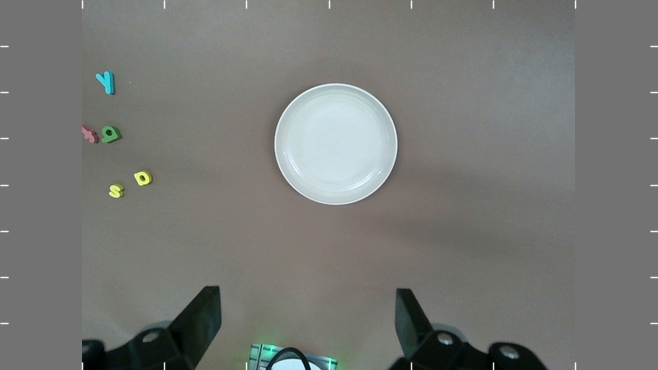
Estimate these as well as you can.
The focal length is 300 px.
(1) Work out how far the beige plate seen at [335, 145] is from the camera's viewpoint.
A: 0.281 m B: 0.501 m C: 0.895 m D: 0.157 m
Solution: B
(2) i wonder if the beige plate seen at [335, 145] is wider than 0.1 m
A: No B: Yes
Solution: B
